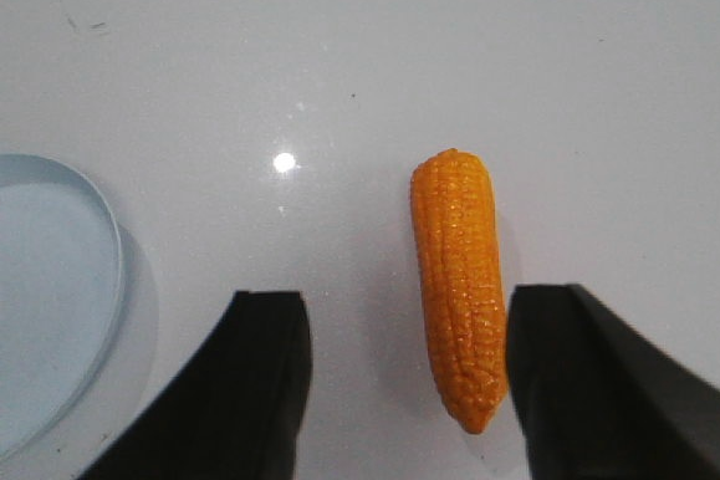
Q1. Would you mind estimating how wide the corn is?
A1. about 1.5 inches

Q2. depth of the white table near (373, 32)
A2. about 16.4 inches

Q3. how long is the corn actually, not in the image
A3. about 5.4 inches

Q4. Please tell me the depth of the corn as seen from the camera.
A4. about 11.0 inches

